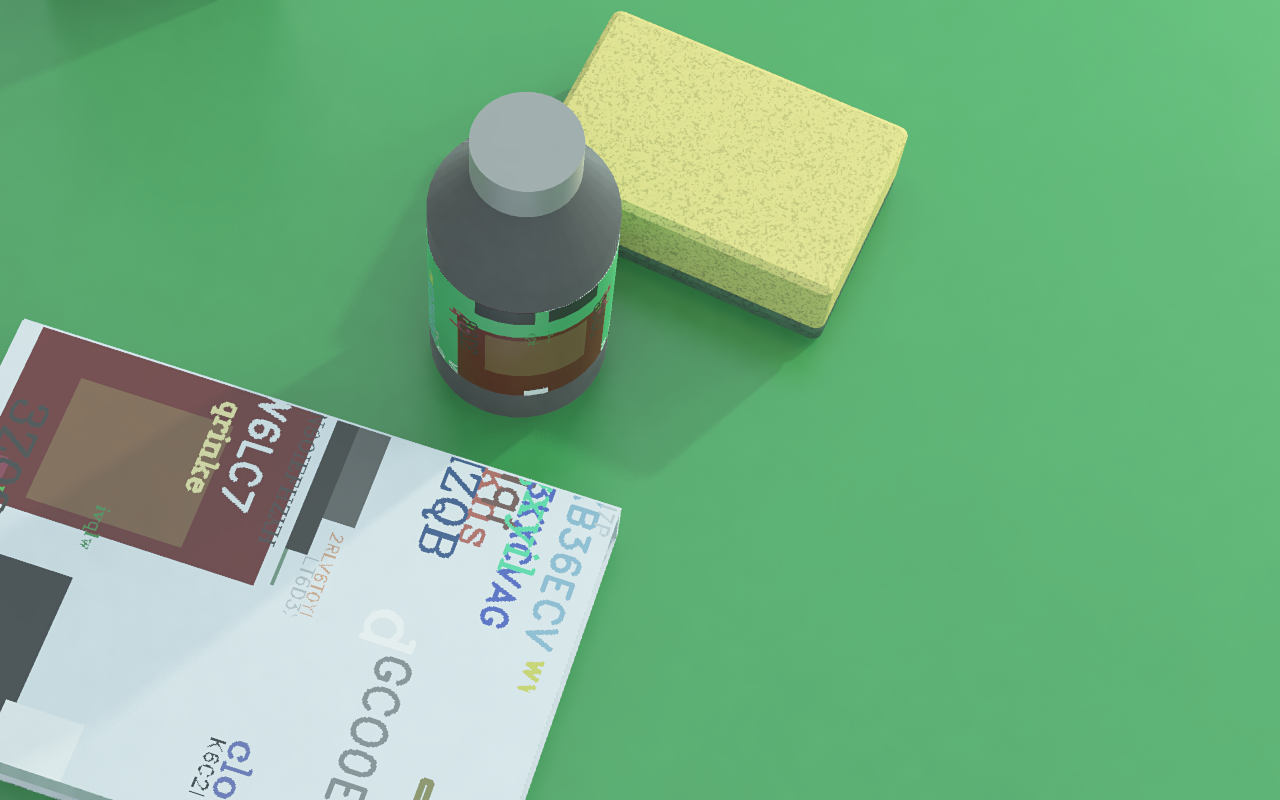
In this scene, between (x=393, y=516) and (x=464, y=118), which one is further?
(x=464, y=118)

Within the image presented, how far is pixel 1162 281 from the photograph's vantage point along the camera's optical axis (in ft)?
2.49

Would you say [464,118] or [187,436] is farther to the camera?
[464,118]

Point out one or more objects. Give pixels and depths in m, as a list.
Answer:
- bottle (521, 258): 0.651 m

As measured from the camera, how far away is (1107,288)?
2.487ft

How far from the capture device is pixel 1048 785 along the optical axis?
0.69 metres

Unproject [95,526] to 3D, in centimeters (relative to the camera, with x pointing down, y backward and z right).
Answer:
(3.5, -68.2, -15.0)

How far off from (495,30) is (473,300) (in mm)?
147

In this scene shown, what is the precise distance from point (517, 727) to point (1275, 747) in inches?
8.44

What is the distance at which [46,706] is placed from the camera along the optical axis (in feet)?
2.16

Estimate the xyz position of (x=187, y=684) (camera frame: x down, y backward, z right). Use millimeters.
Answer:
(76, -664, -121)

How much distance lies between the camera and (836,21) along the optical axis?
79.4cm

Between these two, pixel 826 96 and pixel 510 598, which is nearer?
pixel 510 598

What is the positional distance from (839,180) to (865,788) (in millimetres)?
179

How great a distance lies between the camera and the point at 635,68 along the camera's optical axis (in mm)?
744

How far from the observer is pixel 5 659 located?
66.4 cm

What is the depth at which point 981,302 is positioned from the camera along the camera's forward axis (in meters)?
0.75

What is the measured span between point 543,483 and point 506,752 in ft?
0.26
